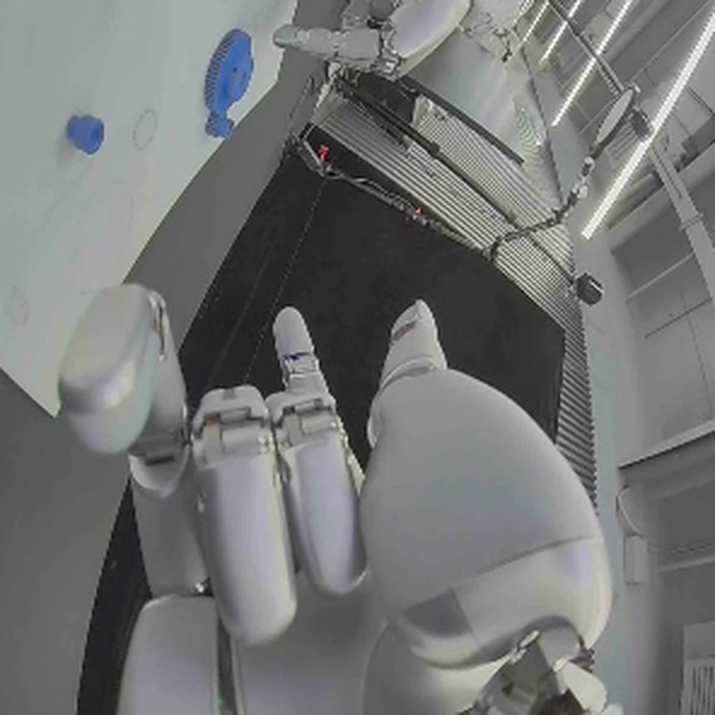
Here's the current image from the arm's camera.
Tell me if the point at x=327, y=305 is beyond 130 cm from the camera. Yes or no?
no
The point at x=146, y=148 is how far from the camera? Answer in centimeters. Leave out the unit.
18.1
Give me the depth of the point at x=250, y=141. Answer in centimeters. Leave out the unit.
40.7
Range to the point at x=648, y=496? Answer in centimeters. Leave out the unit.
130.3
